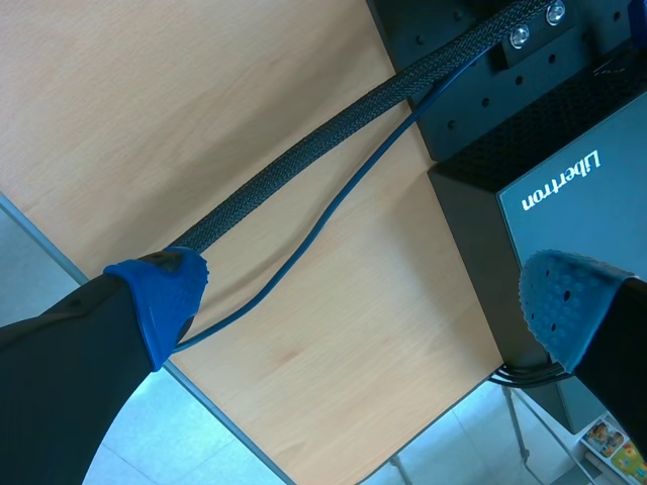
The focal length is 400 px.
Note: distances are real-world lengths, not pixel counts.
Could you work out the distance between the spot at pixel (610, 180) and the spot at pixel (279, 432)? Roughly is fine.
About 31 cm, straight-line.
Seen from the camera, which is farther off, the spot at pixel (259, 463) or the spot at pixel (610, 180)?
I'd go with the spot at pixel (259, 463).
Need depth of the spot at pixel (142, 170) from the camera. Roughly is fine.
Close to 24 cm.
